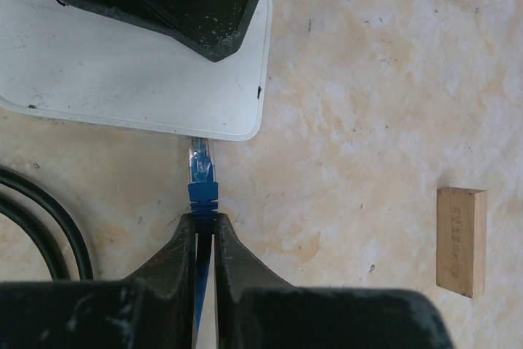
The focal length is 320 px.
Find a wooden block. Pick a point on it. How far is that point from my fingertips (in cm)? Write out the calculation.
Where the fingertips would meet: at (208, 220), depth ≈ 14.9 cm
Wooden block: at (461, 203), depth ≈ 21.5 cm
Forward = object depth - fingertip depth = 21.5 - 14.9 = 6.6 cm
Right of the fingertips ≈ 17.3 cm
Down from the fingertips ≈ -0.2 cm
Total distance = √(forward² + right² + down²) = √(6.6² + 17.3² + (-0.2)²) = 18.5 cm
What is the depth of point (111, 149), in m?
0.136
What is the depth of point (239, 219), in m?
0.164
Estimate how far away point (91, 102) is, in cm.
11.1
